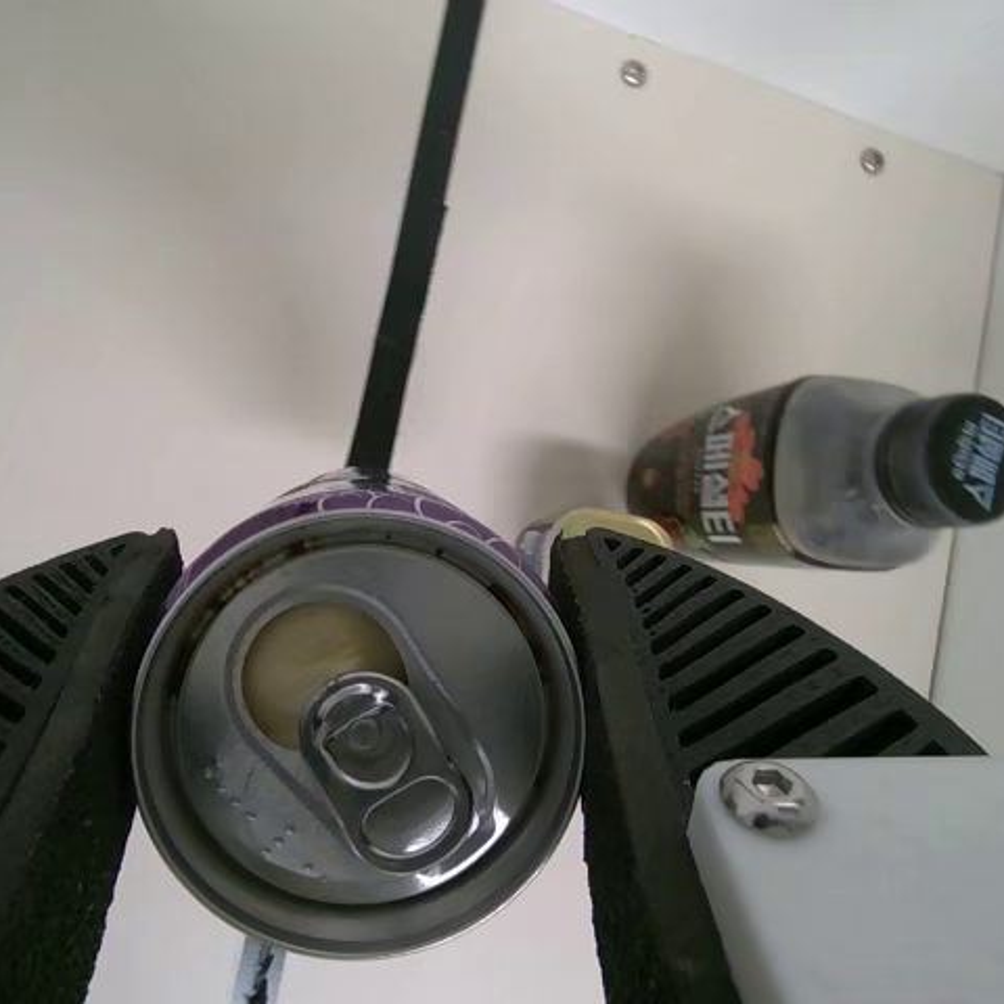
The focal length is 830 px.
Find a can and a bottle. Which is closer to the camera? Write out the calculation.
Can: pixel (358, 716), depth: about 9.4 cm
Bottle: pixel (837, 471), depth: about 26.0 cm
Compare the depths: 9.4 < 26.0
Closer: can
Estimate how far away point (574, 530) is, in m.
0.327
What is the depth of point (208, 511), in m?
0.345
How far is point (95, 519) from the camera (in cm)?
33.5
